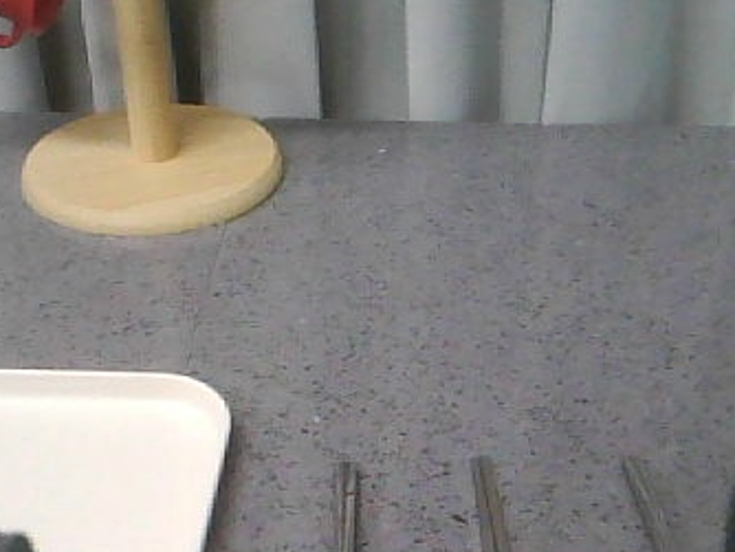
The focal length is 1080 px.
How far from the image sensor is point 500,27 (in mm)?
682

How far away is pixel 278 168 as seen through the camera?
0.63m

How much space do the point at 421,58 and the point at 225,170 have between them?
6.10 inches

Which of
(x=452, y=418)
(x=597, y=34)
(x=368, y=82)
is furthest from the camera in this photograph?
(x=368, y=82)

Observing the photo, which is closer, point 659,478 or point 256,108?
point 659,478

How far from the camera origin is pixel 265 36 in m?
0.68

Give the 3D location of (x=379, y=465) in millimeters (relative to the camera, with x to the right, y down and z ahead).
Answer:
(5, 75, 428)

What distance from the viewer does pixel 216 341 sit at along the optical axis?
1.627 feet

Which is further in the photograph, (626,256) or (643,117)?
(643,117)

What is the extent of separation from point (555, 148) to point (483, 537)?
33.1cm

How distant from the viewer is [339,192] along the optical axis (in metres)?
0.62

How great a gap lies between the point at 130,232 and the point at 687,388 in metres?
0.29

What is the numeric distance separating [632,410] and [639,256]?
129 mm

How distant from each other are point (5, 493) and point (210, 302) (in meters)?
0.15

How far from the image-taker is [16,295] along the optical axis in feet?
1.73

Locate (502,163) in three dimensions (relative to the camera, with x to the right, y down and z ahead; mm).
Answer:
(81, -67, 649)

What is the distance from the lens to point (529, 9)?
0.67m

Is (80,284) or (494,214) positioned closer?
(80,284)

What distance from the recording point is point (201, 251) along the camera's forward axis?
1.843ft

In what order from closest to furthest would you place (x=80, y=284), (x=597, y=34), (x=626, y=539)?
(x=626, y=539), (x=80, y=284), (x=597, y=34)

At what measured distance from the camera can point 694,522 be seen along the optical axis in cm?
40.4

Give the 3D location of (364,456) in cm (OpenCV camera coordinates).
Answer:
(-0.1, 7.3, 43.3)

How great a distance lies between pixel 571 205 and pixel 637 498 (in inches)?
9.18
